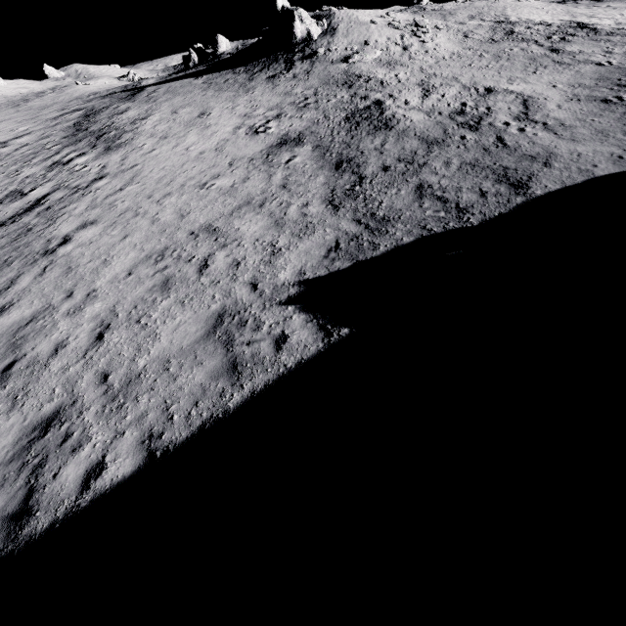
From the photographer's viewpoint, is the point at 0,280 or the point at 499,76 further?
the point at 499,76

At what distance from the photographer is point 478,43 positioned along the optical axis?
947 inches

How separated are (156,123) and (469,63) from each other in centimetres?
2129

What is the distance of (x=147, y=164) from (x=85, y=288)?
930 centimetres

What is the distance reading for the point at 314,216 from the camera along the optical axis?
10.8 meters

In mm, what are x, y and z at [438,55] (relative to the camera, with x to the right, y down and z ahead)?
(9242, -18952, 23016)

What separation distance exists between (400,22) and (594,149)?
86.6ft

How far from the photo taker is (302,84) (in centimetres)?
2241

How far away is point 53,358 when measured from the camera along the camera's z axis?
7.77m

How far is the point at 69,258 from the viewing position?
1089 centimetres

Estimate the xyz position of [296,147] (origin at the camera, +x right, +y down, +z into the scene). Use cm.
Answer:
(-78, -806, 1522)

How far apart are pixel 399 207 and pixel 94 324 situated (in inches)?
386

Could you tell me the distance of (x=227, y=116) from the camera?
19.6m

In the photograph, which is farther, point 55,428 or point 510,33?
point 510,33

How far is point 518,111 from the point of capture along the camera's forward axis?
14656 millimetres

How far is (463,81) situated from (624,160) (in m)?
12.8

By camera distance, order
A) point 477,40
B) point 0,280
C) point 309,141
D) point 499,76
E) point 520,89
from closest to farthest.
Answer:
point 0,280, point 309,141, point 520,89, point 499,76, point 477,40

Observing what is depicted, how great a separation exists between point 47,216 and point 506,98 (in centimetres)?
2251

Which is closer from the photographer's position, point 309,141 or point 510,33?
point 309,141

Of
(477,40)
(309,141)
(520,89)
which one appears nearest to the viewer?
(309,141)

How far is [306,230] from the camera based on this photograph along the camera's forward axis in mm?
10305

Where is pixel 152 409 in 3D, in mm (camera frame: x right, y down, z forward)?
(-3253, 1948, 6328)

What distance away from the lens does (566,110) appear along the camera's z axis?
13.9 meters
